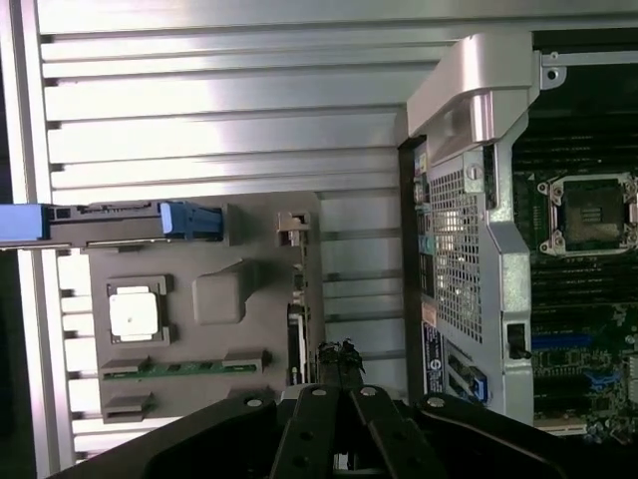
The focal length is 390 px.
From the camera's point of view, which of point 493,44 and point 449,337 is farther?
point 449,337

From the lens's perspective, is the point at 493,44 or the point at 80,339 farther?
the point at 80,339

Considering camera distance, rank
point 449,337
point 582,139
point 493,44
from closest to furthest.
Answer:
point 493,44 → point 449,337 → point 582,139

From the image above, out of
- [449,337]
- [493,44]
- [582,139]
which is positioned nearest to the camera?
[493,44]

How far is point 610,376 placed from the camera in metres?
0.361

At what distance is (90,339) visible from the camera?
14.75 inches

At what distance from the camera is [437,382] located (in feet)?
1.211

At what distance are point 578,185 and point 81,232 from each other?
406 millimetres

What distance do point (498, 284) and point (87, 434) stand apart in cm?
40.0

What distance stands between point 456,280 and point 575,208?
0.176 metres

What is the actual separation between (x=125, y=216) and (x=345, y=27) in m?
0.277

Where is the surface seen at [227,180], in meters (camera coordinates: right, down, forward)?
(-0.086, -0.061, 0.374)

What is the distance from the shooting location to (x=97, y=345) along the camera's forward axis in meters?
0.368

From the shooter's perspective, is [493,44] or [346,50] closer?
[493,44]

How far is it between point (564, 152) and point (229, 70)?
0.323 metres

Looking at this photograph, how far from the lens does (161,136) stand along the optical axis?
37.2 centimetres

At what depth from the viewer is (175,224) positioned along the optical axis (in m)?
0.214

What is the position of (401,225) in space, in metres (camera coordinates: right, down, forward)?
(0.077, -0.018, 0.365)

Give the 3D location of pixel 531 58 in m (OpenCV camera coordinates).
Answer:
(0.116, -0.100, 0.210)

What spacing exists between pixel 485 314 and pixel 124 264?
0.312m

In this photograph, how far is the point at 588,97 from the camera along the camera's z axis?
291 mm

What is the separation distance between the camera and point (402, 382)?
0.385 m

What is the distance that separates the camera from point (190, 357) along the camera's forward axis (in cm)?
37.2
